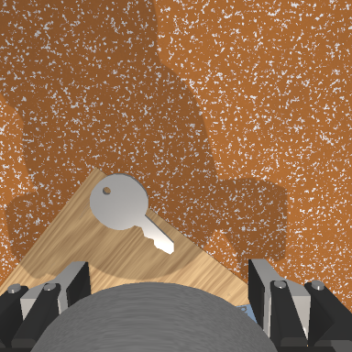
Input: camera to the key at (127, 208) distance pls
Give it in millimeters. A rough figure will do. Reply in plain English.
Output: Looks like 131 mm.
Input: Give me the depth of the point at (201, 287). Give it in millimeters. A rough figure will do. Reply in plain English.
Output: About 145 mm.
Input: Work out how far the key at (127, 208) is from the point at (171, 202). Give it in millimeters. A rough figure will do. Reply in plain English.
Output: Straight line: 23 mm.
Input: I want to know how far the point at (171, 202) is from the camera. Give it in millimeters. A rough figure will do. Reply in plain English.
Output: Roughly 135 mm from the viewpoint.
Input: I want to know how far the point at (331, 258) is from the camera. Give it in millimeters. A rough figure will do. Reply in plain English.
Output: 144 mm.
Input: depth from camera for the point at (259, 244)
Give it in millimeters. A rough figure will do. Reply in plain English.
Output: About 141 mm from the camera.
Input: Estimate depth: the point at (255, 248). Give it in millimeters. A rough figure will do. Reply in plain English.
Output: Looks like 141 mm.
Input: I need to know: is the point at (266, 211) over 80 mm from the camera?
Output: yes
